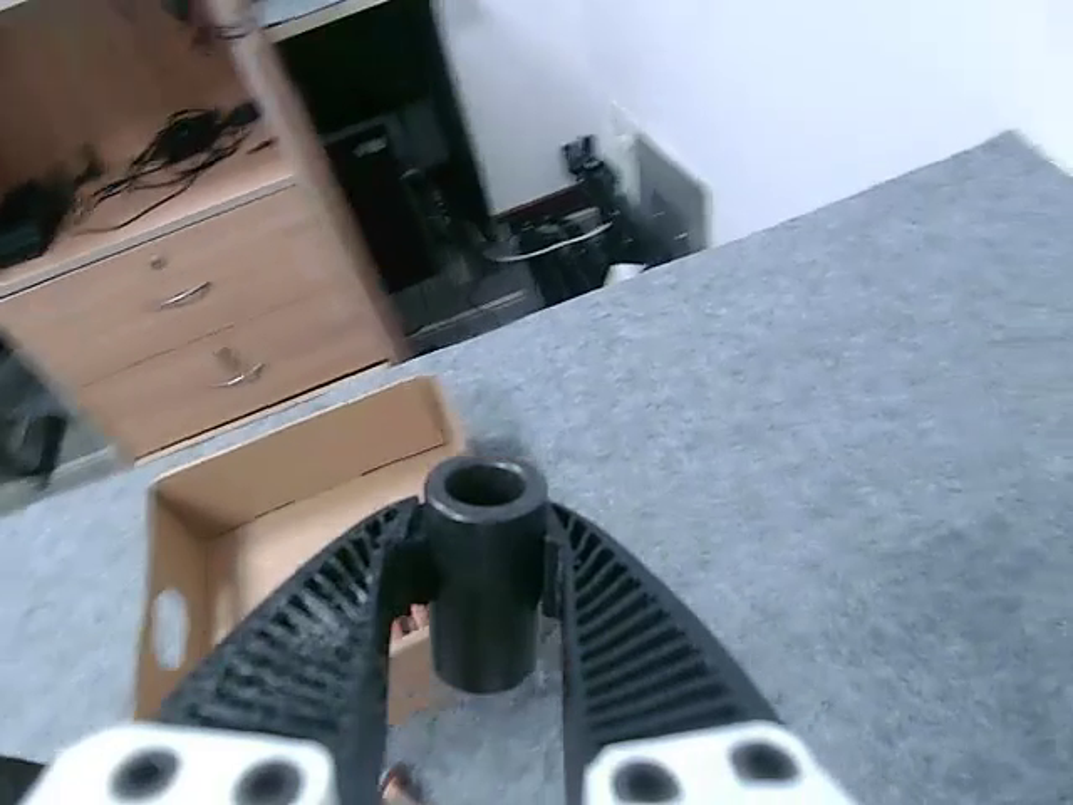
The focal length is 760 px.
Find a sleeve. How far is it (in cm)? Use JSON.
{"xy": [483, 572], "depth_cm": 12.0}
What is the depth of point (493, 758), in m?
0.377
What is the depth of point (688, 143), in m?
1.063
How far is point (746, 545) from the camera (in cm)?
41.7
